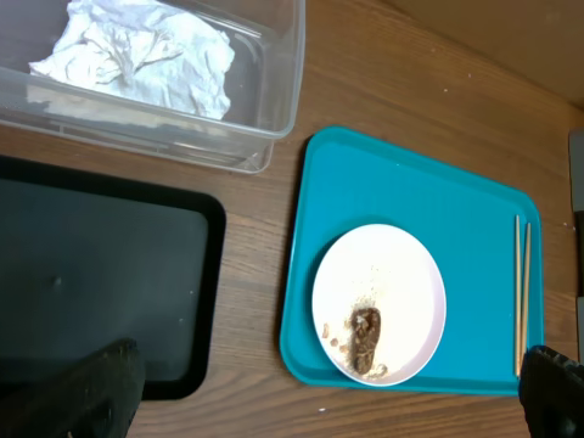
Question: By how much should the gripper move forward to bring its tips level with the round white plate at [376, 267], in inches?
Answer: 13.3 in

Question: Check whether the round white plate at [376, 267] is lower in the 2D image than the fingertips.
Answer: no

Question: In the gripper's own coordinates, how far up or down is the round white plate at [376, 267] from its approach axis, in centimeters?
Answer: down: 19.2 cm

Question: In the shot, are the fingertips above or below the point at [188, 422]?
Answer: above

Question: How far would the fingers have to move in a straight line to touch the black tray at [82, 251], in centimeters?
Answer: 34.6 cm

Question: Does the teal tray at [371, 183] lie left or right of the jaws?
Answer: right

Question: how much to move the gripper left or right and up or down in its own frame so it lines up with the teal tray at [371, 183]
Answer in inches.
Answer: right: 1.9 in; down: 4.4 in

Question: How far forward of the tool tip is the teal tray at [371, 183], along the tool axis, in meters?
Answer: 0.411 m

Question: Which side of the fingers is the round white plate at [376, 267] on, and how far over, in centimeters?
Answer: right: 5.2 cm

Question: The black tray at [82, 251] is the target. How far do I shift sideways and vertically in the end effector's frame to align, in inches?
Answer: left: 9.0 in; down: 4.3 in

